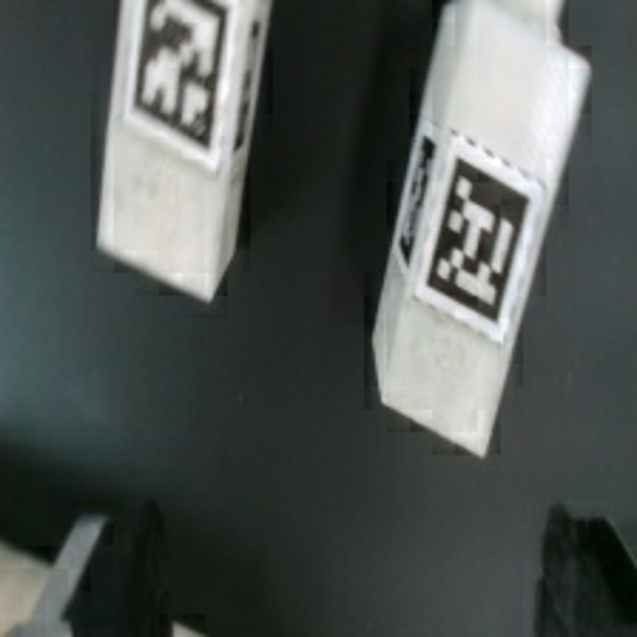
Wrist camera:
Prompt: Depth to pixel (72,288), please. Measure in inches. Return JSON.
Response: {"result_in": 5.9}

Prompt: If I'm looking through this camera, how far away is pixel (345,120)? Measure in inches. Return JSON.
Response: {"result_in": 5.5}

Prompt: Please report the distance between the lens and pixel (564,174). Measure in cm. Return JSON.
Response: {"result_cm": 14.2}

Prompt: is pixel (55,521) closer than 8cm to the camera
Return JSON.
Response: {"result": false}

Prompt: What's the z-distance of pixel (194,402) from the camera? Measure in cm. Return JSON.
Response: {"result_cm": 15.6}

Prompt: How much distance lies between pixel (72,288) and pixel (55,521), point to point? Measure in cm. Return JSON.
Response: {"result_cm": 5.2}

